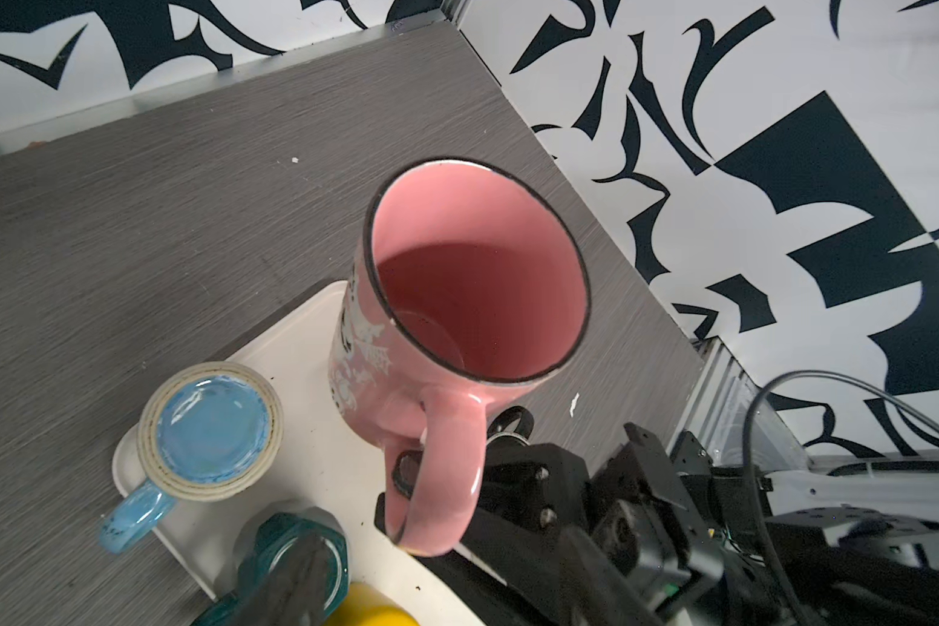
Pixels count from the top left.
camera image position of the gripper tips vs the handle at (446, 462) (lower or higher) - lower
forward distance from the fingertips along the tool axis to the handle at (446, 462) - 2.8 centimeters
